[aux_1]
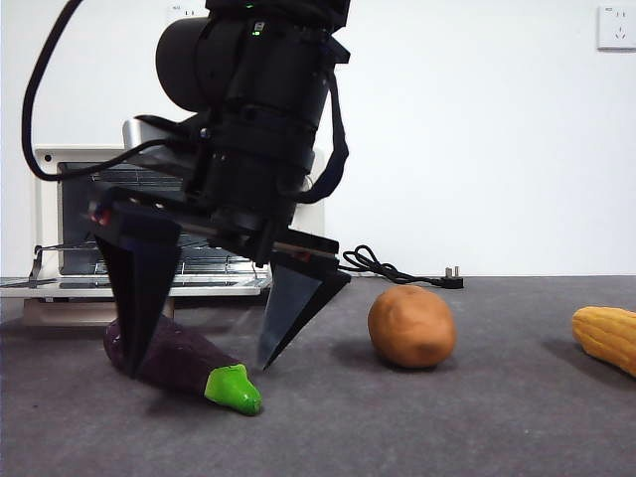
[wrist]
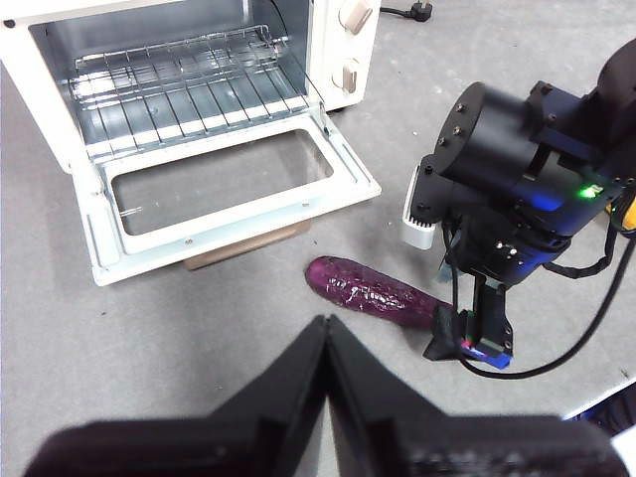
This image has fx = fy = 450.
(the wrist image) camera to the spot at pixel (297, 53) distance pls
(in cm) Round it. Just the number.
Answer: 54
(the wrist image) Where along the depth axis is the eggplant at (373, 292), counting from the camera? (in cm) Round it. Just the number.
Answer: 44
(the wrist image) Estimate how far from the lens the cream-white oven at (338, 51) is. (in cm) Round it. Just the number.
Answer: 51
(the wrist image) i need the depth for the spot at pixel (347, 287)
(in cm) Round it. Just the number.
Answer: 44
